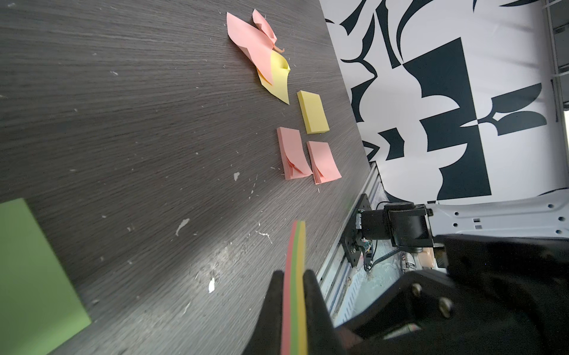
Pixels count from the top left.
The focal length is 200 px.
**Can you tell how far pixel column 449, row 115 is from the camera in m? Number only.**
0.584

**how far away is pixel column 259, row 274 from the camera in this shot
In m, please. Number only.**
0.230

**Work out how far pixel column 437, row 337 is from the camera's viewpoint. In m, please. Number only.**
0.074

**Estimate the true distance between pixel column 472, row 248 and pixel column 250, row 306. In m, please. Number only.**
0.201

**Depth order question: does pixel column 505, row 225 come after pixel column 250, row 306 going away from the camera? Write 1 for yes and 0 for no.**
1

**What's the distance to pixel column 472, row 248 from the camera position in m? Number only.**
0.099

**How far does the camera sit from pixel column 207, row 314 in m? Number only.**
0.177

